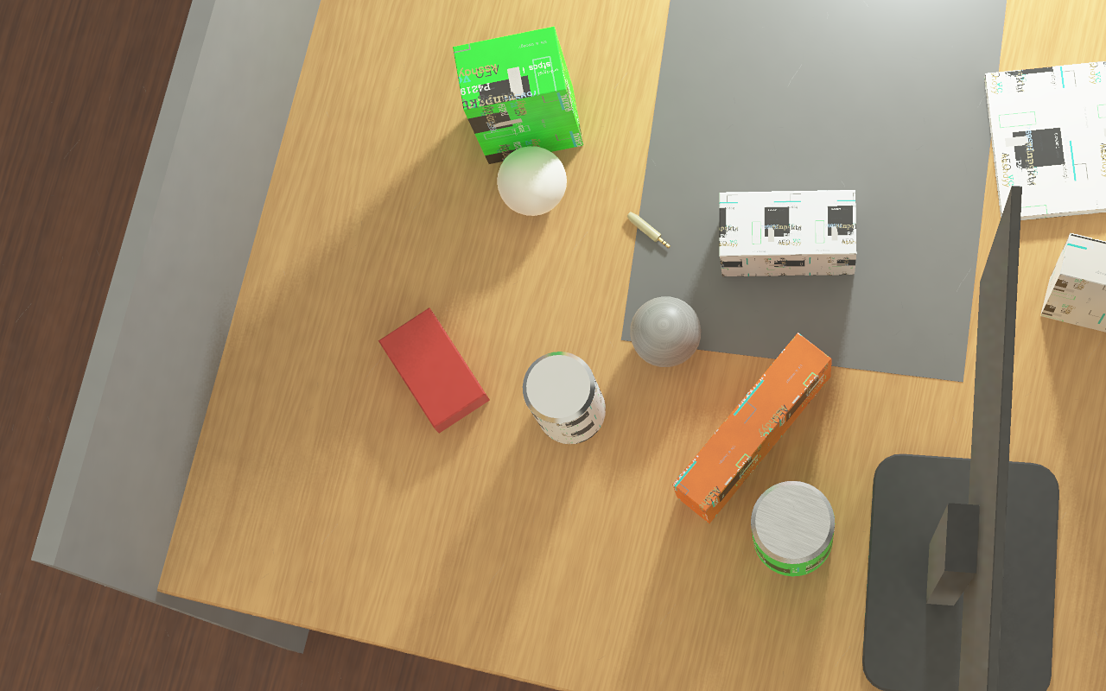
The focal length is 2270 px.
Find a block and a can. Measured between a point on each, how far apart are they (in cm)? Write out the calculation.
Block: pixel (434, 370), depth ~ 214.6 cm
Can: pixel (564, 397), depth ~ 203.6 cm
Gap in the image plane ~ 12.5 cm
Depth gap = 214.6 - 203.6 = 11.0 cm
Distance = sqrt(gap in the image plane**2 + depth gap**2) = sqrt(12.5**2 + 11.0**2) = 16.7 cm
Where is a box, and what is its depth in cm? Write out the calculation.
Position in the image: (753, 427)
Opposite edges: (689, 506), (818, 349)
Apparent size = sqrt((818 - 689)**2 + (506 - 349)**2) = 203 px
True size ~ 18.5 cm
Distance = focal length * true size / apparent size = 2270 * 18.5 / 203 = 206.9 cm
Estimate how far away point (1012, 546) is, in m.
2.08
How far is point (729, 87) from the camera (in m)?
2.21
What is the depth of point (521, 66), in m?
2.05
